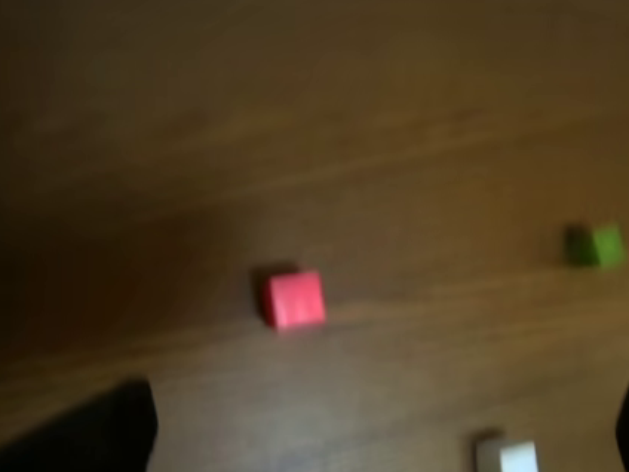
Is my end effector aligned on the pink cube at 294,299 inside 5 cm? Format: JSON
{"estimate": false}
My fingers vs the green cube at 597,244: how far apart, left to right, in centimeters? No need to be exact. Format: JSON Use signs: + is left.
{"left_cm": -14}
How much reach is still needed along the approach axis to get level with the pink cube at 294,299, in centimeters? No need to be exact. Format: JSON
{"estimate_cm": 13}
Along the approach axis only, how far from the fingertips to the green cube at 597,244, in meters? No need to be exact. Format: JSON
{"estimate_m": 0.24}
